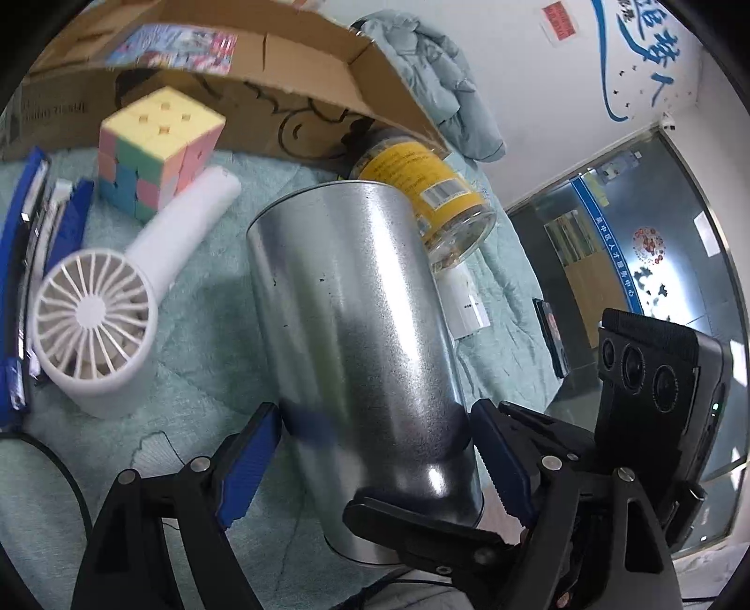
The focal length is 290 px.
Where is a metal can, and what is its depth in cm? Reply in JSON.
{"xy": [360, 352], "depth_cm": 9.8}
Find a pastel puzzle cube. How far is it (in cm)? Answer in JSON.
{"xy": [157, 170], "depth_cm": 9.8}
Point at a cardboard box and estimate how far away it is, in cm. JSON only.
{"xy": [290, 104], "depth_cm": 15.8}
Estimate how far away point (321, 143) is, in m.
0.210
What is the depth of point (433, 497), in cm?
9.1
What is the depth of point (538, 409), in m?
0.361
